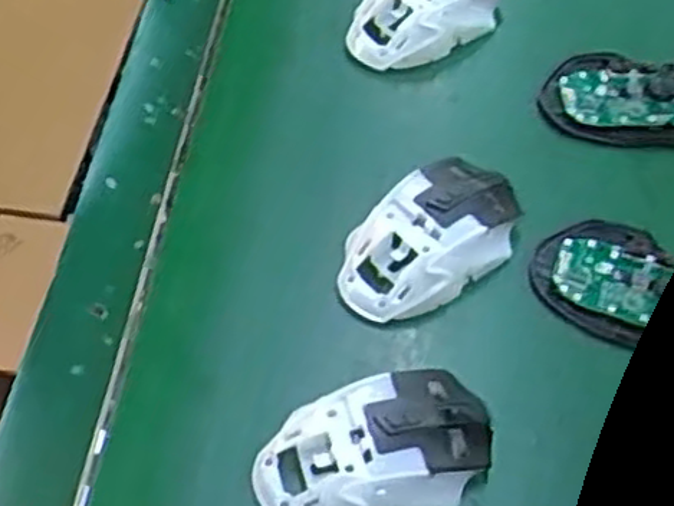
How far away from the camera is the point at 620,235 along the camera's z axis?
52.9cm

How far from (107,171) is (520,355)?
26.5 cm

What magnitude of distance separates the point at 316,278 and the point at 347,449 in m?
0.12

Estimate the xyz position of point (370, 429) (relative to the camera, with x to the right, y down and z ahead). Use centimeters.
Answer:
(1.6, 8.3, 44.2)

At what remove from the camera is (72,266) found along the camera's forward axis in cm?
52.8

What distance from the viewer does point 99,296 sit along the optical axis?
51.6 cm

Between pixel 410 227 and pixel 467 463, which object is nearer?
pixel 467 463

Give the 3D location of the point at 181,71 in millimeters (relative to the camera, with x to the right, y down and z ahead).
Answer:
(-100, -117, 603)

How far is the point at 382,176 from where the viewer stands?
0.56 meters

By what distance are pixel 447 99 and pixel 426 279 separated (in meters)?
0.15

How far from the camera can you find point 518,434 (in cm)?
47.6

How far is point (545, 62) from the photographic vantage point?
62.0 centimetres

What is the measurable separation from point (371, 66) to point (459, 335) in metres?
0.19

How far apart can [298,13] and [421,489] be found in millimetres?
345

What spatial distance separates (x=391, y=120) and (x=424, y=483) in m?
0.24

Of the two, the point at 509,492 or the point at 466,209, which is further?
the point at 466,209

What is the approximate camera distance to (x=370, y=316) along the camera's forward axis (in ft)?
1.67

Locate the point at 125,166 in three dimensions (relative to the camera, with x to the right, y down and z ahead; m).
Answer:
(-0.127, -0.052, 0.564)

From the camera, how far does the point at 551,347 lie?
1.649ft

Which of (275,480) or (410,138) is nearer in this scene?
(275,480)

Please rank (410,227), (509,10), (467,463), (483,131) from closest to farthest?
(467,463), (410,227), (483,131), (509,10)

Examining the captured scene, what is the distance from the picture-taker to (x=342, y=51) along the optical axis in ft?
2.02

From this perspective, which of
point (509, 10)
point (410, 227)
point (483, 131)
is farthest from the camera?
point (509, 10)
